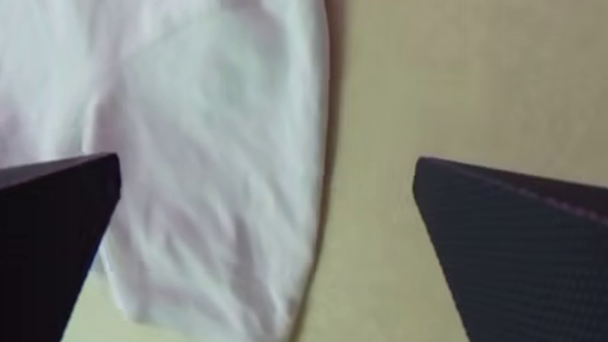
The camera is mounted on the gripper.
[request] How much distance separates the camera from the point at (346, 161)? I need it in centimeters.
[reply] roughly 21.8 centimeters
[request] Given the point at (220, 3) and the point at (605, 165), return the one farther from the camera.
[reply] the point at (220, 3)
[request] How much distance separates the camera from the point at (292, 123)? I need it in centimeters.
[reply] roughly 21.9 centimeters
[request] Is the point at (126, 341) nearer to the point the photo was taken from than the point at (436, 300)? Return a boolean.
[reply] false
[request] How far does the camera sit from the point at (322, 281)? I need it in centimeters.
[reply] roughly 24.2 centimeters
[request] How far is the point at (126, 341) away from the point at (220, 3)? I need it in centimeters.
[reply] roughly 22.9 centimeters
